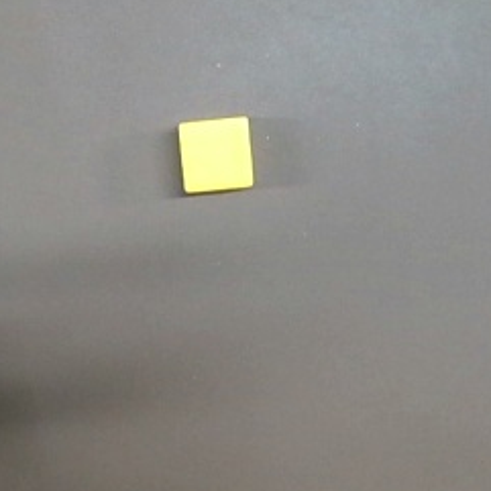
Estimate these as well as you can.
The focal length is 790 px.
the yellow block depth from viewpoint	0.570 meters
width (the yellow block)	0.050 meters
